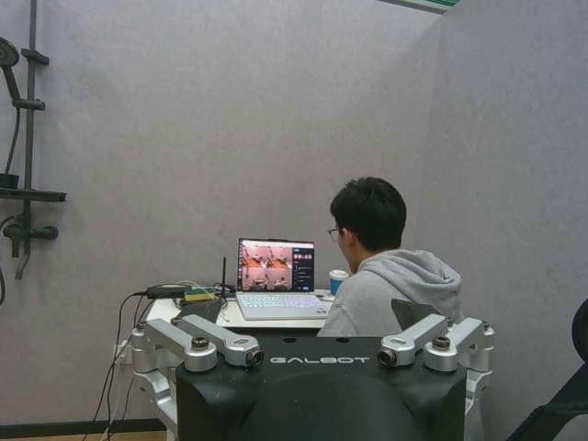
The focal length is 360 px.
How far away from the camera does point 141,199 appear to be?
1.627 m

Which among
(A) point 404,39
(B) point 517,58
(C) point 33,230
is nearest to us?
(B) point 517,58

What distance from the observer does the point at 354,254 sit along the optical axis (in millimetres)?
967

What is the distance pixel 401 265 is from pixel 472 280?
78.6 centimetres

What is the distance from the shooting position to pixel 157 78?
1.586 metres

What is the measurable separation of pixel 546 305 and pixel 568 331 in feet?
0.427

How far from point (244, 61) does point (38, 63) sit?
855 mm

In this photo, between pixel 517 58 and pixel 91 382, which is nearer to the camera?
pixel 517 58

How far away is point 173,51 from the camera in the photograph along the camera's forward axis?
1585mm

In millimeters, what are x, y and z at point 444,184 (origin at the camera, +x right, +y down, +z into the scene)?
(728, -184, 1698)

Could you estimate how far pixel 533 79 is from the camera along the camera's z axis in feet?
4.059

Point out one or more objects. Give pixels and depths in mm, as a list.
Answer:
- open silver laptop (277, 280): 1569 mm

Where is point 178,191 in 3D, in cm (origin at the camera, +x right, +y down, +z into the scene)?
(-51.1, -14.5, 165.5)

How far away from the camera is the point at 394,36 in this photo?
1.766 metres

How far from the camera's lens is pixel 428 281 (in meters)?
0.835

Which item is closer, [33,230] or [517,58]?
[517,58]

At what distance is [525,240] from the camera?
122.9cm

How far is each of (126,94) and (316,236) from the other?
108.4cm
